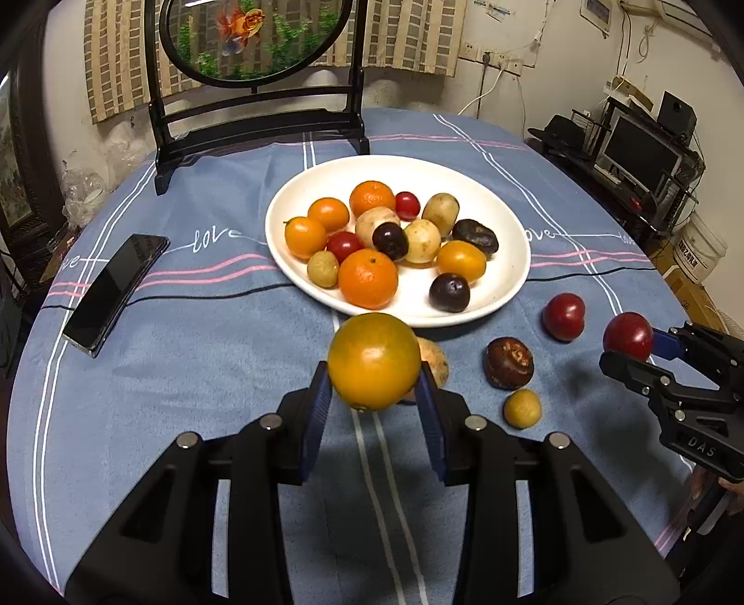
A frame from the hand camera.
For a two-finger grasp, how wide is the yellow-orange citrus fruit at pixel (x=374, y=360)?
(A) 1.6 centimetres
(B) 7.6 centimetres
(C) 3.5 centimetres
C

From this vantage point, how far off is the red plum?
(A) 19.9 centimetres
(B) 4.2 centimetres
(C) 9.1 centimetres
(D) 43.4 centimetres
A

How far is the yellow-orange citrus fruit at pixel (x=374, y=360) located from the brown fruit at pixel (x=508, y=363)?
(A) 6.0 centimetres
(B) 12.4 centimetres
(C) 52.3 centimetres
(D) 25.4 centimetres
B

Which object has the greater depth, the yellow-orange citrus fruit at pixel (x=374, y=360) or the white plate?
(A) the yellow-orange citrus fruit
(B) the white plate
B

